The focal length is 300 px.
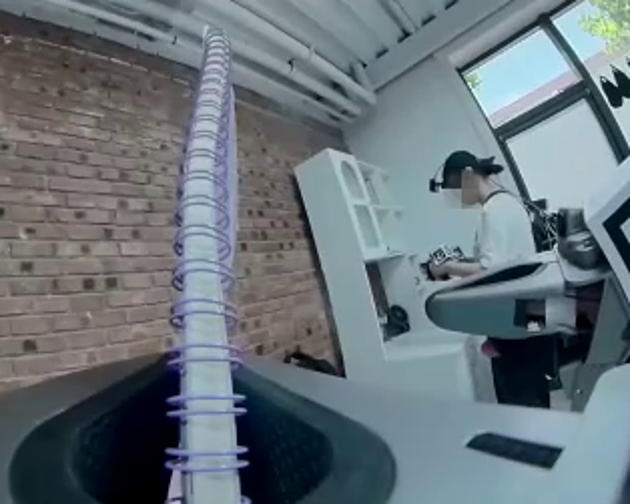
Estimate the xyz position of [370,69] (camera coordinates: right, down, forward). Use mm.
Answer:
(595, -1618, 2582)

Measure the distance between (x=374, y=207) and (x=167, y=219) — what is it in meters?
1.33

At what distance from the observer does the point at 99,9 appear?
81.0 cm

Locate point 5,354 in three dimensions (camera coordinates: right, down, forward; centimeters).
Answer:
(-79.0, 32.9, 52.9)

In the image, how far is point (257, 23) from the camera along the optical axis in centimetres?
129.6

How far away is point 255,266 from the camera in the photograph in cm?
143.3

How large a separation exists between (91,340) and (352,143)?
2636 millimetres

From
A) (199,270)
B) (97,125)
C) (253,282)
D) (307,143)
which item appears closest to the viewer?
(199,270)

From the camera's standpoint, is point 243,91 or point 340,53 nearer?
point 243,91

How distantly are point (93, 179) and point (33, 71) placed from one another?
539mm

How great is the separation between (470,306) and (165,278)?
1.03 metres

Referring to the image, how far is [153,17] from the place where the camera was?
98.3 cm

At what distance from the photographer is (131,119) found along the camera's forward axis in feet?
3.38

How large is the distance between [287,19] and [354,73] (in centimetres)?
93.7

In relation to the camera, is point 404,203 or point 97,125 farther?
point 404,203

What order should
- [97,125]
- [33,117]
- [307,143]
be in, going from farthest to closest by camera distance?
1. [307,143]
2. [97,125]
3. [33,117]

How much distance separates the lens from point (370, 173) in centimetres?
218.7

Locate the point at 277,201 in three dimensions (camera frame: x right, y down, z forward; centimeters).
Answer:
(-20.2, -28.1, 171.1)

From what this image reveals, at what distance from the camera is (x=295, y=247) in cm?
172.8

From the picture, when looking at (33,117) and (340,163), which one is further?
(340,163)

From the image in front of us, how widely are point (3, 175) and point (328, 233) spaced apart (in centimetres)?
153.6

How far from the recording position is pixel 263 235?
1.53 metres

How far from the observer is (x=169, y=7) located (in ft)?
3.37
